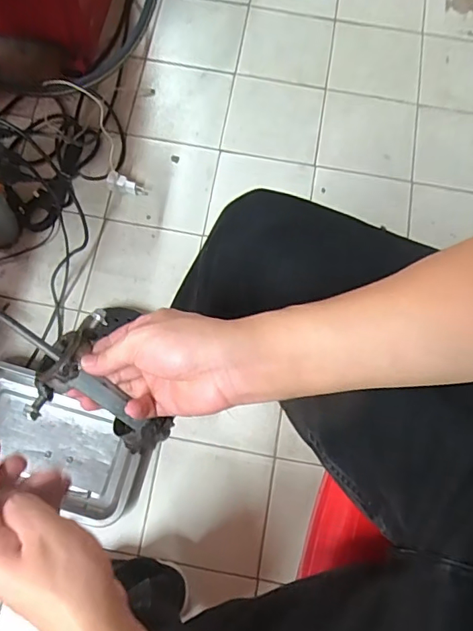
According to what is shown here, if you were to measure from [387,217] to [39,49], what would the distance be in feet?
2.82

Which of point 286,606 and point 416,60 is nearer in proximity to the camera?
point 286,606

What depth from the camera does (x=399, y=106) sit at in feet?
3.81

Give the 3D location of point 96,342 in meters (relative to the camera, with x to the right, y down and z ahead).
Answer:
(-0.108, 0.022, 0.366)

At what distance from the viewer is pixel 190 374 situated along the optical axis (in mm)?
307

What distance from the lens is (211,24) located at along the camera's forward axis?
1218 mm

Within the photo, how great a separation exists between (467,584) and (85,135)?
1.04 metres

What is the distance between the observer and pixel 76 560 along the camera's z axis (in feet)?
0.80

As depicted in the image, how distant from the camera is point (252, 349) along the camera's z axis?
0.991 ft

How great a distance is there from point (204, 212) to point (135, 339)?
29.25 inches

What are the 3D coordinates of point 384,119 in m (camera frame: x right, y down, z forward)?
(0.317, -0.417, 1.139)

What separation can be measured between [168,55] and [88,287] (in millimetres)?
591

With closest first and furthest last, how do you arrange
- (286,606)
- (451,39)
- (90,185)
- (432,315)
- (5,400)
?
(432,315) < (286,606) < (5,400) < (90,185) < (451,39)

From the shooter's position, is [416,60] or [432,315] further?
[416,60]

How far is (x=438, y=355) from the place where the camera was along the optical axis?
1.011 feet

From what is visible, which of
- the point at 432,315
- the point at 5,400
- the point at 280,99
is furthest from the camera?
the point at 280,99

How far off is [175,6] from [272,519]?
1.15 meters

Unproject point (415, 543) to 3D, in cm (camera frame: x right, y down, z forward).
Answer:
(12.8, 16.5, 34.9)

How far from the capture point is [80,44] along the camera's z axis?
110.1cm

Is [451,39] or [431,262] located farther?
[451,39]

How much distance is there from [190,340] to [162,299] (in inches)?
26.21

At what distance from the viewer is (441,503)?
335mm

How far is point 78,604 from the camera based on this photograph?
0.23 metres
